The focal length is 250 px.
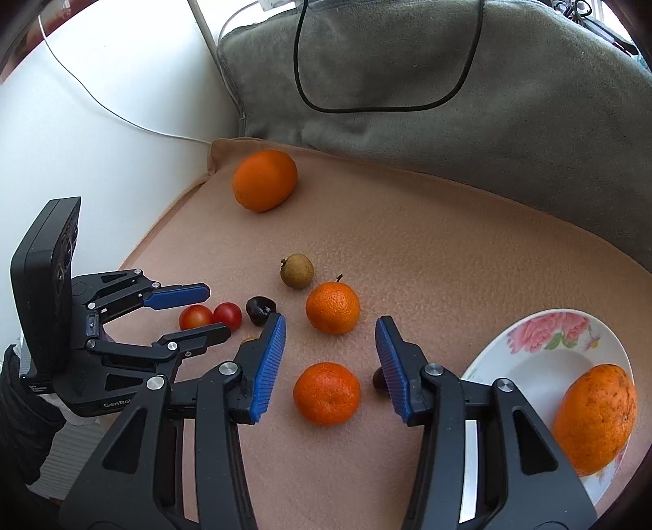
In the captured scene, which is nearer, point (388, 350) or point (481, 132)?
point (388, 350)

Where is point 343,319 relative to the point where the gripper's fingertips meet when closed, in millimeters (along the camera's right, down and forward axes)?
(9, 3, 29)

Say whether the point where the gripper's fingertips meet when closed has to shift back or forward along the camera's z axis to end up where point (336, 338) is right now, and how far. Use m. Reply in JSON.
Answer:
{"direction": "forward", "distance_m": 0.045}

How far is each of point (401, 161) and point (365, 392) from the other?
20.1 cm

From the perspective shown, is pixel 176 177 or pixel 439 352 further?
pixel 176 177

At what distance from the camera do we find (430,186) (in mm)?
227

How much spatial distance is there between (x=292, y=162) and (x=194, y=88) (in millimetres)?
216

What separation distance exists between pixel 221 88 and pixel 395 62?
0.292 m

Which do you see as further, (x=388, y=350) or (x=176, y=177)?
(x=176, y=177)

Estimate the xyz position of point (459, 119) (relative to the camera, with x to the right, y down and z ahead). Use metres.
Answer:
(0.101, -0.106, 0.152)

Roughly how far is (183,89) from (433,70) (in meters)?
0.330

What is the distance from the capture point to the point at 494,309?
0.151 metres

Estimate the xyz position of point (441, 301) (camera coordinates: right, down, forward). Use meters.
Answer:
(0.083, 0.032, 0.167)

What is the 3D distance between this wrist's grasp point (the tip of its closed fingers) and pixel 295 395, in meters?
0.050

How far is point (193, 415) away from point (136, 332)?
23.7cm

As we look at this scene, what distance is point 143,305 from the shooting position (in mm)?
159

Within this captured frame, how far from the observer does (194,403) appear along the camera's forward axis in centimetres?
6.1

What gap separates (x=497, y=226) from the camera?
182 millimetres

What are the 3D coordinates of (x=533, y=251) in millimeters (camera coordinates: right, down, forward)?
(175, -5, 160)

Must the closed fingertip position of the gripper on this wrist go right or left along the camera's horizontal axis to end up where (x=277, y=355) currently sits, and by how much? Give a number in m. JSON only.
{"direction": "left", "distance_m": 0.022}

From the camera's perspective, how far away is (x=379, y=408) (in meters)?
0.137

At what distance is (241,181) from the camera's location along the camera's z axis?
9.79 inches

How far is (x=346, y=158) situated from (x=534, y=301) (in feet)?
0.788

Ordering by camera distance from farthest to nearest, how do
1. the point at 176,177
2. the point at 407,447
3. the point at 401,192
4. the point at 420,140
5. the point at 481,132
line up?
the point at 176,177, the point at 401,192, the point at 420,140, the point at 481,132, the point at 407,447

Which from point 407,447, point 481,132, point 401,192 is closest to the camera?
point 407,447

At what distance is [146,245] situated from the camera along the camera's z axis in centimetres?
30.2

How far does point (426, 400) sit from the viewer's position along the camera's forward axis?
0.217 ft
